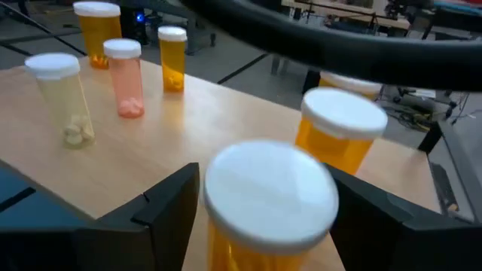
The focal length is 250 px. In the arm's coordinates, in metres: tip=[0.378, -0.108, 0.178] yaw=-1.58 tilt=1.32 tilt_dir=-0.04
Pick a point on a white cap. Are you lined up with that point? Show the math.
White cap: at (271, 191)
Going straight down, the gripper lands at: (251, 237)
Error right in the image: about -0.004 m
Error up in the image: about -0.029 m, after correcting for the viewing angle (in raw pixels, the point is above the landing spot)
Image right, in the arm's axes = (cos(yaw), sin(yaw)) = (cos(-1.58), sin(-1.58)) = (-0.009, -1.000)
Image up, in the arm's axes = (-sin(yaw), cos(yaw)) = (1.000, -0.009)
Move = error right * image right + error up * image up = -0.004 * (-0.009, -1.000) + (-0.029) * (1.000, -0.009) = (-0.029, 0.004) m
Goal = tip + move = (0.378, -0.108) + (-0.029, 0.004) = (0.349, -0.104) m
Distance to move = sqrt((-0.029)^2 + 0.004^2) = 0.029 m
Lined up (within 0.02 m)? 0.029 >= 0.02, so no
